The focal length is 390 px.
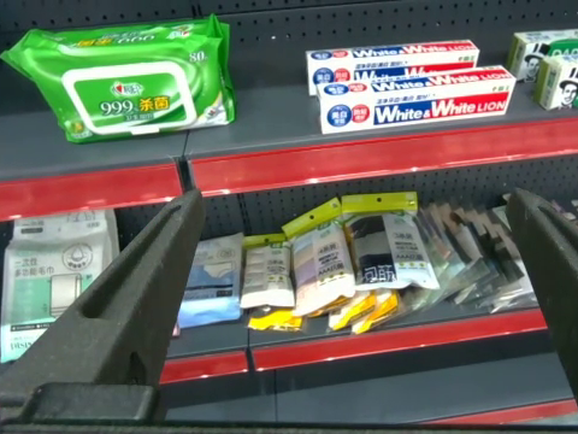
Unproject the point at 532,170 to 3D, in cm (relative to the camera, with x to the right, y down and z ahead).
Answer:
(53.7, -10.2, 83.3)

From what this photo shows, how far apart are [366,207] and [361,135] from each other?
390 millimetres

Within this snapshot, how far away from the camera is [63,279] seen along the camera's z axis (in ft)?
2.440

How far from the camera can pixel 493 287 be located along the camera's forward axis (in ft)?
2.257

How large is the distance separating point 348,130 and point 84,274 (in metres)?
0.567

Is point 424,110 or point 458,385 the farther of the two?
point 458,385

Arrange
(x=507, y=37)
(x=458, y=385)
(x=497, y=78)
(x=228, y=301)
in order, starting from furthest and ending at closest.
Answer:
(x=458, y=385)
(x=228, y=301)
(x=507, y=37)
(x=497, y=78)

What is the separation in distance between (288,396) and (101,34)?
2.850 feet

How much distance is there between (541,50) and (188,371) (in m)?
0.741

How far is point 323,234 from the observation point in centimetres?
77.4

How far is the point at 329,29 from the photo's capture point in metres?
0.619

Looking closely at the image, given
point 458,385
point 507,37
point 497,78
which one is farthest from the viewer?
point 458,385

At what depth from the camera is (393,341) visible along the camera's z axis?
691 mm

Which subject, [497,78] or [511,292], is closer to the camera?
[497,78]

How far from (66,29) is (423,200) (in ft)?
2.338

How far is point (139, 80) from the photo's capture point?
410 millimetres

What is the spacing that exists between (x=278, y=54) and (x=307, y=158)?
27.1 centimetres

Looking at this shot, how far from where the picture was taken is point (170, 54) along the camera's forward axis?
399mm

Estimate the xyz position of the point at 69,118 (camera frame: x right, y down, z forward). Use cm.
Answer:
(-23.2, -10.4, 44.1)

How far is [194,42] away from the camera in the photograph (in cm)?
39.6

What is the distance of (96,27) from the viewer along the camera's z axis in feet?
2.026

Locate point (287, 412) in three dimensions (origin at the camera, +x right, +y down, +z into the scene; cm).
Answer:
(-0.4, 47.2, 95.5)

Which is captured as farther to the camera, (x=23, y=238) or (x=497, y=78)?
(x=23, y=238)
